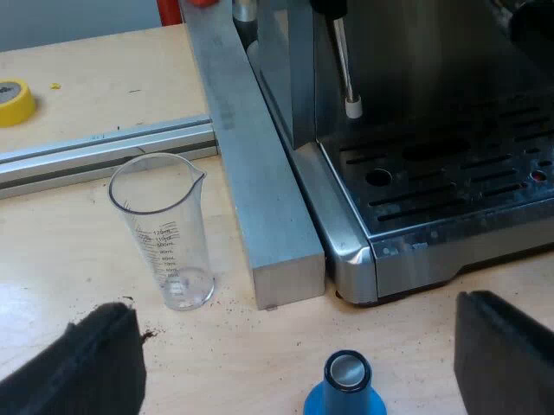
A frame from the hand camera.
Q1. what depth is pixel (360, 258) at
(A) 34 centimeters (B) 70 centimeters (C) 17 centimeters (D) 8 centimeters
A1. (A)

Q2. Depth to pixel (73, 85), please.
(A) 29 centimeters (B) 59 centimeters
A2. (B)

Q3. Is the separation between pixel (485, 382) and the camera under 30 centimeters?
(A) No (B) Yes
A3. (B)

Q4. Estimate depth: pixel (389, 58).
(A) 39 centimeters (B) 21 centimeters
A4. (A)

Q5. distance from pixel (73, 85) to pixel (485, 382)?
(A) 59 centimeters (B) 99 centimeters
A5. (A)

